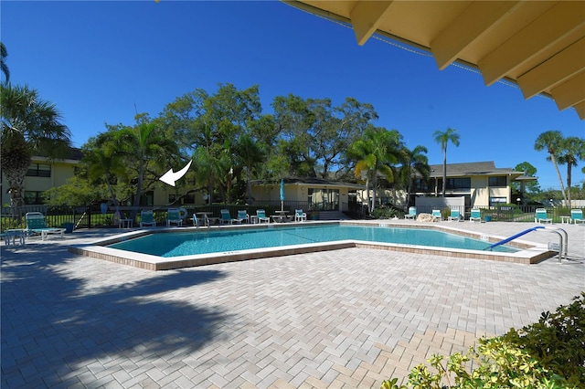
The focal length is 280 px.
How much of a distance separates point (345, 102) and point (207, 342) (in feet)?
113

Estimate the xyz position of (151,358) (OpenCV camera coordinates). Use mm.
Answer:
(-1505, 1748, 2955)

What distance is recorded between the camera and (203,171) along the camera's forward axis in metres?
20.1

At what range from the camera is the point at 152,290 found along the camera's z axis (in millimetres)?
5203

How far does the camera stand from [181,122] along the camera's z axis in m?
25.0

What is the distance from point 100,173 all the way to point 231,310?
614 inches

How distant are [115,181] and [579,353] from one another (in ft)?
83.3

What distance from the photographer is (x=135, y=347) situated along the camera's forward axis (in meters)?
3.17

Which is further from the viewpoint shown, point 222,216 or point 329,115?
point 329,115

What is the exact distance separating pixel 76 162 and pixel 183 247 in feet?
65.4

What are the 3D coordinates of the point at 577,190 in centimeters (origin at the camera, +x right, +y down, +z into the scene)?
(4713, -68, 4591)

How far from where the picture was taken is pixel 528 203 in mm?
34031

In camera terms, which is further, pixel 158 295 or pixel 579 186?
pixel 579 186

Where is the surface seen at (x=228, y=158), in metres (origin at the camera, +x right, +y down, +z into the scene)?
(-5.00, -2.80, 21.50)

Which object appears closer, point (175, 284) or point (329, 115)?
point (175, 284)

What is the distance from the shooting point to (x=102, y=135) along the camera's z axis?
17.5 meters

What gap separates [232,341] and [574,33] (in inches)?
168

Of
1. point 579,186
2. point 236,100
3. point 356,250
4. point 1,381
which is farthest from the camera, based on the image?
point 579,186

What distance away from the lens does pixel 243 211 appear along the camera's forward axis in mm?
20141

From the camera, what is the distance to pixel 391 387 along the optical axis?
1411 mm

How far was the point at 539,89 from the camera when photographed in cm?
259

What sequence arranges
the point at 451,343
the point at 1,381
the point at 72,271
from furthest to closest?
1. the point at 72,271
2. the point at 451,343
3. the point at 1,381

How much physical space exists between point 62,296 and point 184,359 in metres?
3.44
